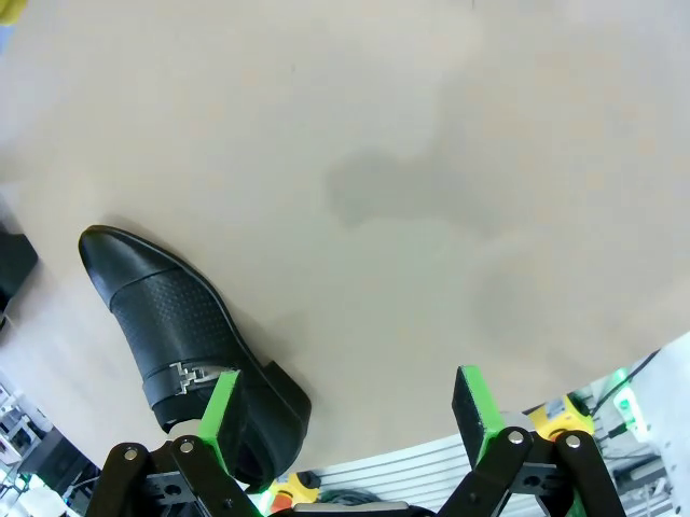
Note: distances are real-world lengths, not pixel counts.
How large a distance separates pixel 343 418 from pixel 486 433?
0.958 feet

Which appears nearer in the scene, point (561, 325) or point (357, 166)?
point (357, 166)

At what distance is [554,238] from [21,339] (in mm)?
723

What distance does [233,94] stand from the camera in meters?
0.235

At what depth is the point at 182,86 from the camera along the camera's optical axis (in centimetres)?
23.8

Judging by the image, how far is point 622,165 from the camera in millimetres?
203

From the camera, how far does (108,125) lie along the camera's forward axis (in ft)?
0.861

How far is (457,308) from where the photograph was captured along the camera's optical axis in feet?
0.917

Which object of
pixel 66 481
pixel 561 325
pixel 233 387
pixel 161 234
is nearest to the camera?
pixel 233 387

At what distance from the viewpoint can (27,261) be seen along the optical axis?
344mm

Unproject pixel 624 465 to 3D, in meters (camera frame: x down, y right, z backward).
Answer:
(0.357, 0.496, -0.502)

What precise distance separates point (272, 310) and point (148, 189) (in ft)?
0.470

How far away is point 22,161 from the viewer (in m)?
0.298

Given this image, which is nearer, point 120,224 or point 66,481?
point 120,224

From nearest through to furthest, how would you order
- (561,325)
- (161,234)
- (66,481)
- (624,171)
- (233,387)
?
(233,387) → (624,171) → (561,325) → (161,234) → (66,481)

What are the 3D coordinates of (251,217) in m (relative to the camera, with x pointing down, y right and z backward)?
(-0.035, -0.069, -0.278)

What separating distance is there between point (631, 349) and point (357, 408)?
256 mm

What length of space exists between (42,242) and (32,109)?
6.04 inches

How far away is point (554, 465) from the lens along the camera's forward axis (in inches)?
3.21

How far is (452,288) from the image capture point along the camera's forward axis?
0.272 m

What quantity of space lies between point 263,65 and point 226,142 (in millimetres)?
60

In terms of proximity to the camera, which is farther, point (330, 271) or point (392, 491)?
point (392, 491)

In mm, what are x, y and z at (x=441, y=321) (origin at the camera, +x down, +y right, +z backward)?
(42, 72, -288)
